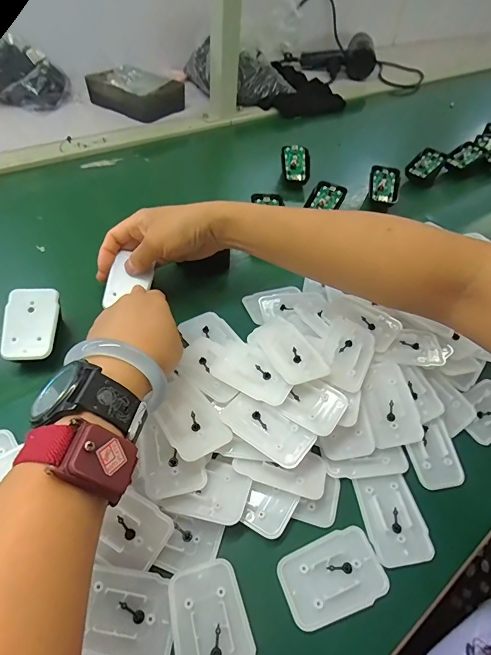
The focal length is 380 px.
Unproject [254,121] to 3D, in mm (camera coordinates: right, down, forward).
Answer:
(17, -404, 752)

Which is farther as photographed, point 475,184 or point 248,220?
point 475,184

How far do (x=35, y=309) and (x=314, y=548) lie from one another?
0.306 meters

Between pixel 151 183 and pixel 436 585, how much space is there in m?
0.662

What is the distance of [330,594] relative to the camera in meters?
0.249

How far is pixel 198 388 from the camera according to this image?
31.7cm

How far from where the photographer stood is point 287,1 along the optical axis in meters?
0.688

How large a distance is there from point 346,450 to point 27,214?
2.109 ft

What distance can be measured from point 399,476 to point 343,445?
5.0 cm

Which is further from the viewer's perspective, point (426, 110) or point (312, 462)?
point (426, 110)

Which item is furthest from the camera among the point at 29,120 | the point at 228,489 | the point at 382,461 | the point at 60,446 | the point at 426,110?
the point at 426,110

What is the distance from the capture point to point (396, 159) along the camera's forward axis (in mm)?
1229

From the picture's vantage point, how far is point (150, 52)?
84.2 centimetres

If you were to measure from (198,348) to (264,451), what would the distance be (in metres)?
0.117

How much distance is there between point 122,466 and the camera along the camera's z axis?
7.45 inches

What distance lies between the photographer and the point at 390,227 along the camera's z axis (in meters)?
0.290

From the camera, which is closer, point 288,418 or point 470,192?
point 288,418

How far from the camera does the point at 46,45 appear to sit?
81.6 centimetres

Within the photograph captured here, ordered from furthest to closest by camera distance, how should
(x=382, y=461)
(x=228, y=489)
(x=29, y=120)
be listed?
(x=29, y=120) > (x=382, y=461) > (x=228, y=489)

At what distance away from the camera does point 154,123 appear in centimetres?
71.3

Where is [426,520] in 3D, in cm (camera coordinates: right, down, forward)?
(13.5, 14.4, 28.6)

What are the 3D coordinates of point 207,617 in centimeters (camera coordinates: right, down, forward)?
(-2.3, 17.7, 23.4)
